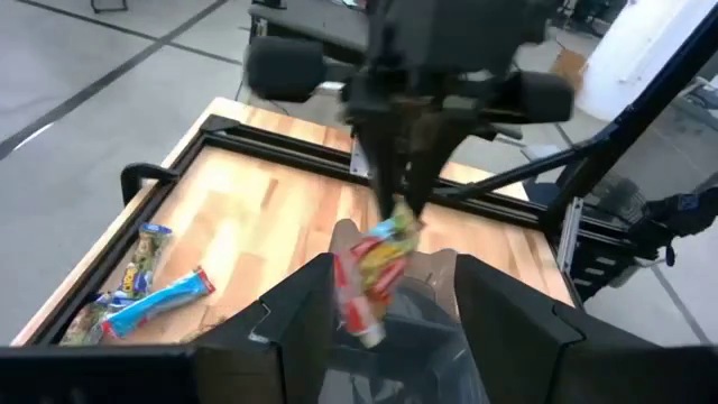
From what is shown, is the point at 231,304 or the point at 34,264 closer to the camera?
the point at 231,304

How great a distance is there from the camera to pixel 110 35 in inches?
97.86

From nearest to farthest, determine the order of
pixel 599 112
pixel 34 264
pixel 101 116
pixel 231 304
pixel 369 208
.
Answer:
pixel 231 304 → pixel 369 208 → pixel 34 264 → pixel 101 116 → pixel 599 112

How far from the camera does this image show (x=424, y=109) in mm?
209

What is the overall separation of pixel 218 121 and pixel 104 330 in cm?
44.5

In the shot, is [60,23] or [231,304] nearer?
[231,304]

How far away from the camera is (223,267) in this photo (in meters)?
0.510

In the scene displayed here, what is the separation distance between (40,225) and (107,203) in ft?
0.742

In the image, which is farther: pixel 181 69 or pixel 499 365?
pixel 181 69

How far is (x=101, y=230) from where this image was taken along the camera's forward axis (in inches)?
55.98

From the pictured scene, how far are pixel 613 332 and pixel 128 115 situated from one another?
7.747 ft

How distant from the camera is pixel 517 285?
0.083 metres

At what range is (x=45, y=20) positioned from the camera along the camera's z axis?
2390mm

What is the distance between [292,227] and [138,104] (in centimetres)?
193.9

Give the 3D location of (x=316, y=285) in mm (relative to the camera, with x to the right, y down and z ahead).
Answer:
(-10, 18, 83)

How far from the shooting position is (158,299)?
1.381 feet

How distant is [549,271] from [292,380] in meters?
0.738

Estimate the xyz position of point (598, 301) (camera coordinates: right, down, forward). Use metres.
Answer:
(1.187, 0.482, 1.807)

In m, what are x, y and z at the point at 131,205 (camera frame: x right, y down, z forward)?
(-0.338, 0.001, 0.529)

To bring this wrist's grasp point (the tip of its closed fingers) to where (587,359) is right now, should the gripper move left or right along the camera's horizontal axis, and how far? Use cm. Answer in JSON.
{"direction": "right", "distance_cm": 2.3}

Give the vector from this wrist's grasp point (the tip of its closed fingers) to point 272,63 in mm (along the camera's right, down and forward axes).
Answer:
(-54, -88, 67)

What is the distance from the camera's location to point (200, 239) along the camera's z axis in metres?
0.532

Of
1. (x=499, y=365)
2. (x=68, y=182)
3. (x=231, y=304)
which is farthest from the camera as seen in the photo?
(x=68, y=182)

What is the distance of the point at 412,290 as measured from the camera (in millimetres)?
560

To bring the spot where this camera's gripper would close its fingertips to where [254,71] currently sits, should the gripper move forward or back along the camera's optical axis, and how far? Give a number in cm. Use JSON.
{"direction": "forward", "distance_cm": 6.7}

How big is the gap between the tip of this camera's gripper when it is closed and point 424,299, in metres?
0.469

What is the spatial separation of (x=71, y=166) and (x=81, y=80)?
0.773m
